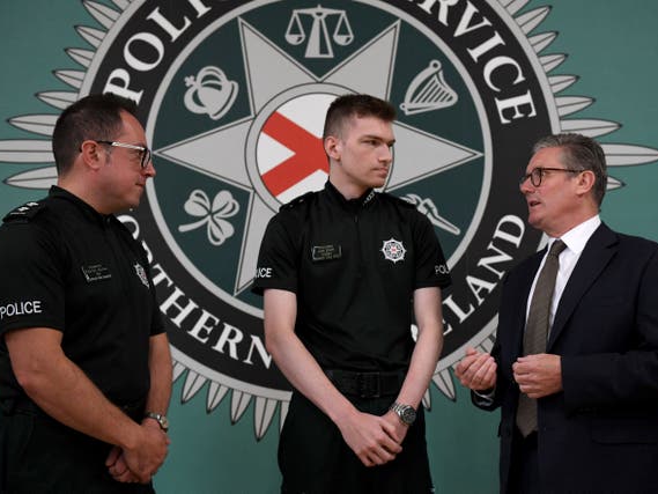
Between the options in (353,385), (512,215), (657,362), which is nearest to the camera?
(657,362)

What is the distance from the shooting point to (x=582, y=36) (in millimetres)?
3321

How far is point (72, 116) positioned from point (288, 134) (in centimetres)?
137

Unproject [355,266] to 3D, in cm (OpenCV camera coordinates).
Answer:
(9, 6, 245)

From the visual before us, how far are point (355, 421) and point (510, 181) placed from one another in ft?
4.91

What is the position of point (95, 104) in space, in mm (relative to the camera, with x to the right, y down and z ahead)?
(-643, -392, 2090)

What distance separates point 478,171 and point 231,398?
1.45 metres

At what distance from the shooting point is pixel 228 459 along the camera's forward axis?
3252mm

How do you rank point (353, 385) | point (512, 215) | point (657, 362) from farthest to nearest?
point (512, 215) → point (353, 385) → point (657, 362)

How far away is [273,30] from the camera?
3.37 meters

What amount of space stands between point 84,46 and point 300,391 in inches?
77.2

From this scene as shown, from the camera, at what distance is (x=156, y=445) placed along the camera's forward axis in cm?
195

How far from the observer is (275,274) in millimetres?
2431

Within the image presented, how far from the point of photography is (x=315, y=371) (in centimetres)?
229

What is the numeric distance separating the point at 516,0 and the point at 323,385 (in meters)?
2.04

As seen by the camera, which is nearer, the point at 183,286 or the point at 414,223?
the point at 414,223

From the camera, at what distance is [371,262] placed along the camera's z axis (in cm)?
247

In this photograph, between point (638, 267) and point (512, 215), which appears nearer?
point (638, 267)

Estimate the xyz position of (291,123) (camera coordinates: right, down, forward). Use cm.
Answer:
(-16, -55, 334)

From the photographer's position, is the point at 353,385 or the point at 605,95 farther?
the point at 605,95

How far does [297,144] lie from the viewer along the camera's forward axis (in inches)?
132

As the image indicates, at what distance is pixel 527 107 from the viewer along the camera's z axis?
3298 millimetres

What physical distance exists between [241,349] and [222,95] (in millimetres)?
1124
